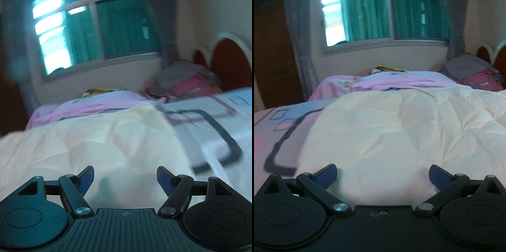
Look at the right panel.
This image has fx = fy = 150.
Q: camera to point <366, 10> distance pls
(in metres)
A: Depth: 1.32 m.
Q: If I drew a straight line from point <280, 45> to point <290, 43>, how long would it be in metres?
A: I'd say 0.16 m.
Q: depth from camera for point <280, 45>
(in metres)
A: Its depth is about 1.29 m.
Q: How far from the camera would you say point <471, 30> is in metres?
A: 1.31 m.
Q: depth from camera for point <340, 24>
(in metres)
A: Its depth is about 1.39 m.
